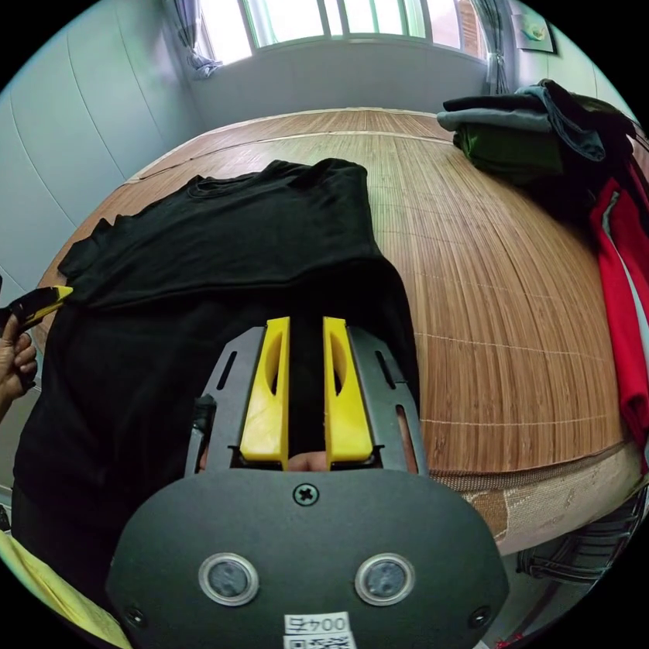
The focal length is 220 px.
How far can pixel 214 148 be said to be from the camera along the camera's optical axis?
1026 millimetres

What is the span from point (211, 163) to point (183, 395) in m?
1.113

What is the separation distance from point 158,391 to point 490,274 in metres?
0.571

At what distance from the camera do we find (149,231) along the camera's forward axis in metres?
0.503

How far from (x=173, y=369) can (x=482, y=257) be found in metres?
0.559

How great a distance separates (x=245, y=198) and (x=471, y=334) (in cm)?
58.8

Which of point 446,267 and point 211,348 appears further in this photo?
point 446,267

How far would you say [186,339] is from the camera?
0.926 feet

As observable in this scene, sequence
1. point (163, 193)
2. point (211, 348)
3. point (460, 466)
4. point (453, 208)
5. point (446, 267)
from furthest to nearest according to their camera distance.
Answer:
1. point (163, 193)
2. point (453, 208)
3. point (446, 267)
4. point (211, 348)
5. point (460, 466)

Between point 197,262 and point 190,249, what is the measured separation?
0.062 meters

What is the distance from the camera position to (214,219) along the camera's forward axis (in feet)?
1.516

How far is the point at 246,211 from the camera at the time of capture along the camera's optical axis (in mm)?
458

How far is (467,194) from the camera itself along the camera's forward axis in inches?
18.93

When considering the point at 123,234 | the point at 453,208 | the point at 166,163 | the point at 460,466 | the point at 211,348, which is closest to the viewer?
the point at 460,466

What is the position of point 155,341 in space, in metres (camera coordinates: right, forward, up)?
(-0.272, 0.284, -0.025)

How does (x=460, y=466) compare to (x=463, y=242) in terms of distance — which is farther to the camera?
(x=463, y=242)

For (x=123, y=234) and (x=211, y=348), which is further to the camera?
(x=123, y=234)

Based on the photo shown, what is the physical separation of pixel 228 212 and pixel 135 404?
46.9cm

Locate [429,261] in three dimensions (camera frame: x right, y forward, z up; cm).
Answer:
(18.4, 35.0, 11.0)

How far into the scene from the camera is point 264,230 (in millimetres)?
408

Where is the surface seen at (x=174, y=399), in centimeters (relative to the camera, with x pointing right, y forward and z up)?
(-20.0, 23.8, -10.0)

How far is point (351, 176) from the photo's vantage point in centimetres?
44.1

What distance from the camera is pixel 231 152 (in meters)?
0.861
